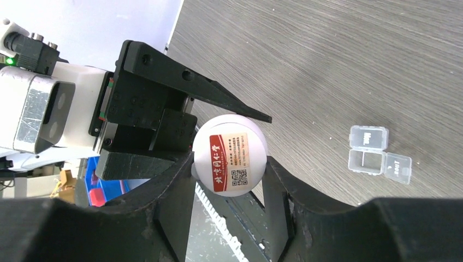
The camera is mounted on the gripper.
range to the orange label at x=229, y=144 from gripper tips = 3cm
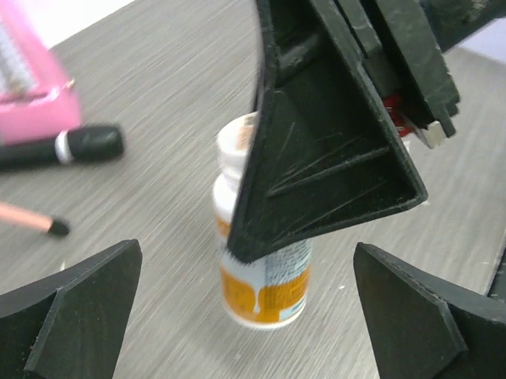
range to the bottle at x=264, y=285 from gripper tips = 4cm
